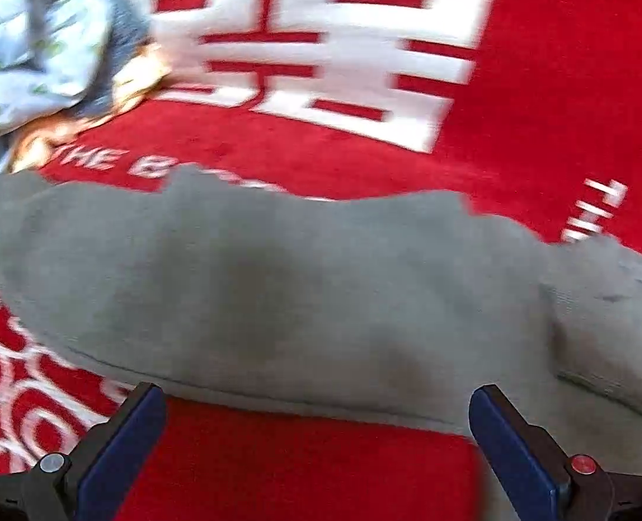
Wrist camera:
From where the picture was taken, the spot at [407, 415] is about 6.0 inches away.
From where the picture was taken, the spot at [538, 210] is about 11.6 inches away.
From where the picture was taken, the spot at [282, 510] is about 4.8 inches away.
From where the picture was taken, the spot at [176, 230] is about 7.8 inches away.
From where the picture was taken, the spot at [467, 236] is about 9.0 inches away.
From where the picture was taken, the spot at [45, 264] is about 6.8 inches away.
